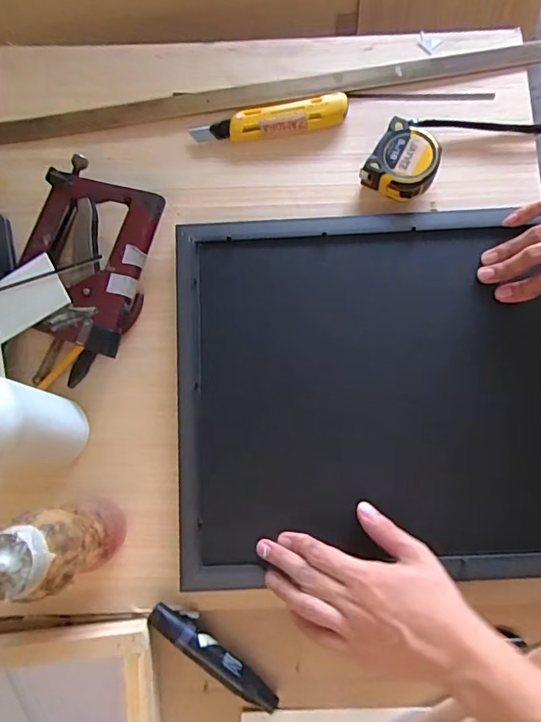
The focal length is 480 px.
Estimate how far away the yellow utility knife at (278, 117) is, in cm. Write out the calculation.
Edges: (190, 136), (348, 107)
Actual size across the line of sight ≈ 17.2 cm
Size in pixels = sqrt((348 - 190)^2 + (136 - 107)^2) = 161 px
Depth = focal length * actual size / size in pixels = 480 * 17.2 / 161 = 51.3 cm
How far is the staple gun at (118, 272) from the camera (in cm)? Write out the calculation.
Edges: (128, 187), (87, 351)
Actual size across the line of sight ≈ 16.8 cm
Size in pixels = sqrt((128 - 87)^2 + (351 - 187)^2) = 169 px
Depth = focal length * actual size / size in pixels = 480 * 16.8 / 169 = 47.7 cm
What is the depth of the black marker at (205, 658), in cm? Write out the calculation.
Edges: (155, 605), (277, 708)
Actual size across the line of sight ≈ 14.0 cm
Size in pixels = sqrt((277 - 155)^2 + (708 - 605)^2) = 160 px
Depth = focal length * actual size / size in pixels = 480 * 14.0 / 160 = 42.0 cm
